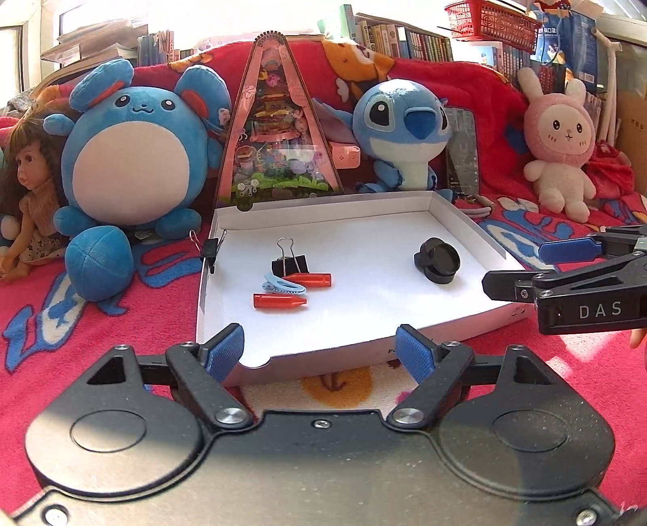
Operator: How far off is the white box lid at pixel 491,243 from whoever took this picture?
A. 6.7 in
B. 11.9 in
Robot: B. 11.9 in
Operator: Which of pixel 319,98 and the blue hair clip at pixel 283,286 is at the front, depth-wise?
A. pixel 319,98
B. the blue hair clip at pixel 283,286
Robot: B. the blue hair clip at pixel 283,286
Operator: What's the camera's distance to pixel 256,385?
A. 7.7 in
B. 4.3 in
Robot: A. 7.7 in
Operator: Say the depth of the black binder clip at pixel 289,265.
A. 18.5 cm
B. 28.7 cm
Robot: B. 28.7 cm
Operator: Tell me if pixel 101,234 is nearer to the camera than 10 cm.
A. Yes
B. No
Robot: B. No
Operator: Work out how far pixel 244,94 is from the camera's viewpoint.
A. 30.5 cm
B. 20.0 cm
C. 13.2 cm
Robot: A. 30.5 cm
